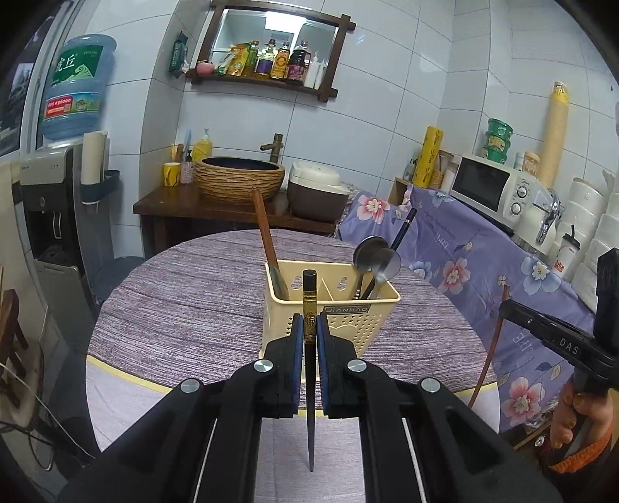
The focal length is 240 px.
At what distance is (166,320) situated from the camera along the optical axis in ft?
1.054

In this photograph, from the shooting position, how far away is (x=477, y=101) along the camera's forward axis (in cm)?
83.4

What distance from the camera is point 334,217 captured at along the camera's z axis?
88.8cm

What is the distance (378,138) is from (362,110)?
7.51 inches

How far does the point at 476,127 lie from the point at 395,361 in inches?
49.90

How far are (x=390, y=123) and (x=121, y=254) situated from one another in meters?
1.551

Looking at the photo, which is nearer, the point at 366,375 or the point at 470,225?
the point at 366,375

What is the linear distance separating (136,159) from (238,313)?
29.84 inches

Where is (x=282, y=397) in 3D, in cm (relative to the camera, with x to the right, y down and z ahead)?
(-0.9, 4.5, 6.7)

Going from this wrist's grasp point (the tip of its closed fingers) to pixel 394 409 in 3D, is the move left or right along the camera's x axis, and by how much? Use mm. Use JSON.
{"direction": "right", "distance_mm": 25}

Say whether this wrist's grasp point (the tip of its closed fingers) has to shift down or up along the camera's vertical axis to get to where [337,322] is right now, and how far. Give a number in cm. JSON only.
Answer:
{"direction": "down", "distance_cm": 3.0}

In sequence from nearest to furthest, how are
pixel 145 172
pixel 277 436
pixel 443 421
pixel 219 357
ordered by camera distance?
pixel 443 421
pixel 277 436
pixel 219 357
pixel 145 172

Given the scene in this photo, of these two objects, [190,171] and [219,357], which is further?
[190,171]

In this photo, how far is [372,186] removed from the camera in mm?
1346

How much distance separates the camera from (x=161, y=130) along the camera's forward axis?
0.772 meters

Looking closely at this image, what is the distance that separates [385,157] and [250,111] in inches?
31.60

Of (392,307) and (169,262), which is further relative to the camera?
(169,262)

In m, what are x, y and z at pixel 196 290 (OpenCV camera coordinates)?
(-0.210, 0.057, 0.402)

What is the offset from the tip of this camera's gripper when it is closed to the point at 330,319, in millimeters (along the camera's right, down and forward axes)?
(20, 24, 101)

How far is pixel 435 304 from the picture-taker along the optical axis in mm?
531

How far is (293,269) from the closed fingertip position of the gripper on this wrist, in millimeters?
143

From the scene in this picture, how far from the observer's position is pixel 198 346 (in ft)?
0.979

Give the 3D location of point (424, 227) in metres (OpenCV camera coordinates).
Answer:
(0.559, -0.158, 1.057)

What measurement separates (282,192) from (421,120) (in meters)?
0.983

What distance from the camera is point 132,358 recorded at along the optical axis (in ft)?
0.794

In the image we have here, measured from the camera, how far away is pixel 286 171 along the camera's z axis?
47.11 inches

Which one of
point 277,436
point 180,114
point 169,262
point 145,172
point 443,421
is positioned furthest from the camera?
point 180,114
